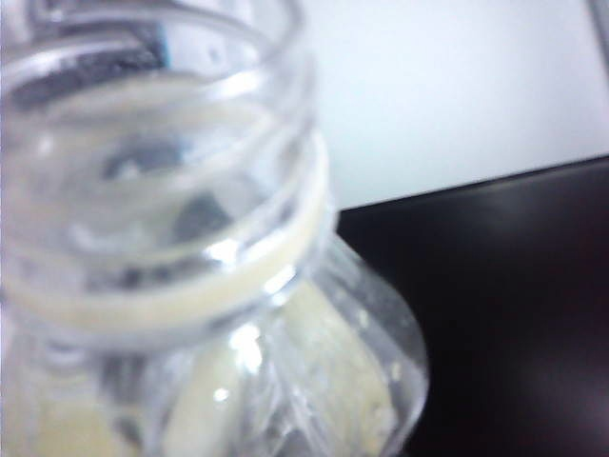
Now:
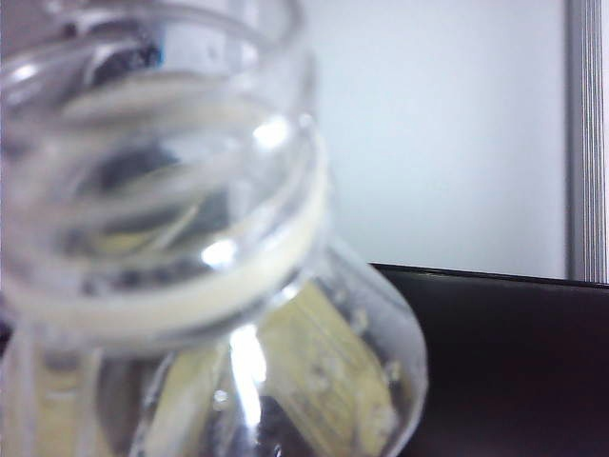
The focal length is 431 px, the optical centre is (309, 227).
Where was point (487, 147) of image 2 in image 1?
[510, 54]
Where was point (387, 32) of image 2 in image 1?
out of view
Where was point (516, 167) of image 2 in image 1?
[546, 64]
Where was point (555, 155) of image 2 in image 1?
[584, 40]
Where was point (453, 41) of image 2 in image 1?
out of view
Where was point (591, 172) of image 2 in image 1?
out of view
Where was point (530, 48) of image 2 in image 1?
out of view
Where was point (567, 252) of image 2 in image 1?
out of view
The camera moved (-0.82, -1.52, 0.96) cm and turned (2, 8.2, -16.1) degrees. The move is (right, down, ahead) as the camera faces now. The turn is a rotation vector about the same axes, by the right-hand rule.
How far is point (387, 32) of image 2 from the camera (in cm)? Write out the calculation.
Same point in image 1: out of view, so can't triangulate
Depth ~ 36.7 cm
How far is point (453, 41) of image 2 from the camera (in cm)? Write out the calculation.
Same point in image 1: out of view, so can't triangulate
Depth ~ 36.4 cm
